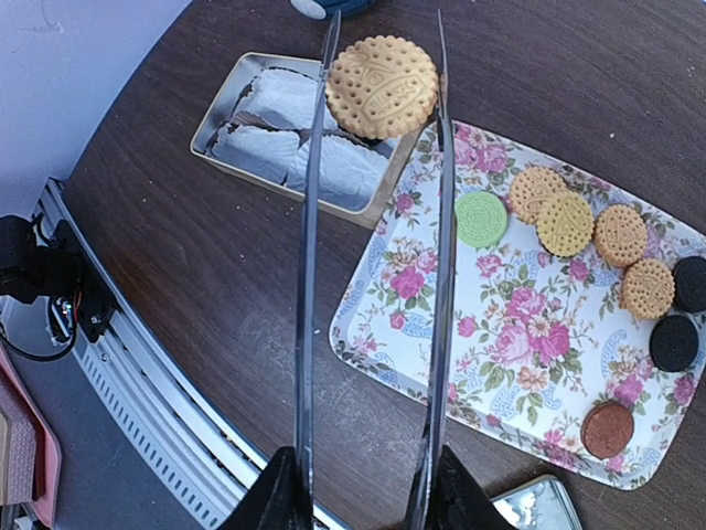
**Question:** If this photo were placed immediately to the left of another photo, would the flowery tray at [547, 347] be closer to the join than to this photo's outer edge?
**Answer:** yes

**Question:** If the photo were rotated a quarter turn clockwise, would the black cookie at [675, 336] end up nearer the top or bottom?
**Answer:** bottom

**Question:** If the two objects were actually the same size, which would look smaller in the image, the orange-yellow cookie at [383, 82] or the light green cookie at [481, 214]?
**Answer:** the light green cookie

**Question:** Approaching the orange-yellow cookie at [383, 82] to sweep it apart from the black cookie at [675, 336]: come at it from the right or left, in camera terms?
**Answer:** right

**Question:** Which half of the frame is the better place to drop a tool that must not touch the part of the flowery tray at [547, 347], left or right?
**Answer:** left

